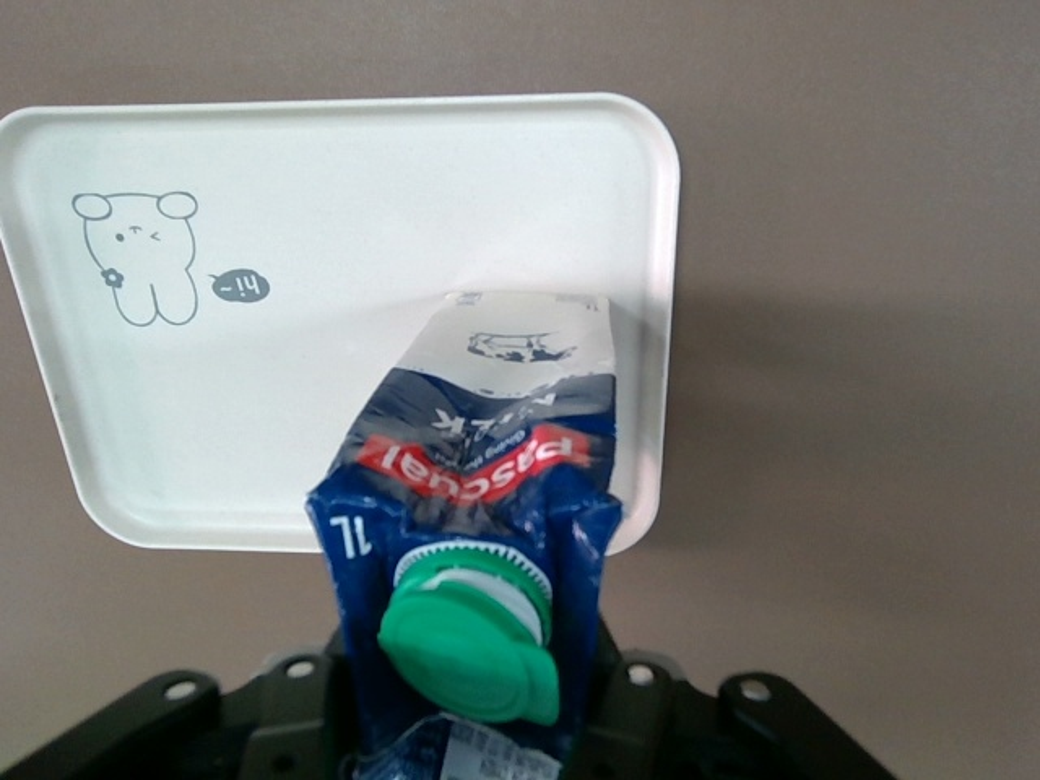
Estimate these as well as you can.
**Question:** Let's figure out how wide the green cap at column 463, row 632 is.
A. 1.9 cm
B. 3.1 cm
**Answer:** B

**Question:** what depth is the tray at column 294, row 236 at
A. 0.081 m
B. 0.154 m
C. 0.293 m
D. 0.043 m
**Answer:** C

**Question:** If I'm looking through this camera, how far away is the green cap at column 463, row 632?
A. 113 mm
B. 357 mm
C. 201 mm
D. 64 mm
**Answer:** A

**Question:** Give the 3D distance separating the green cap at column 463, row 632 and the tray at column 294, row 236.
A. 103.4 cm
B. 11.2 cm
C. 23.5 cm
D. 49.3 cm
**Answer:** C

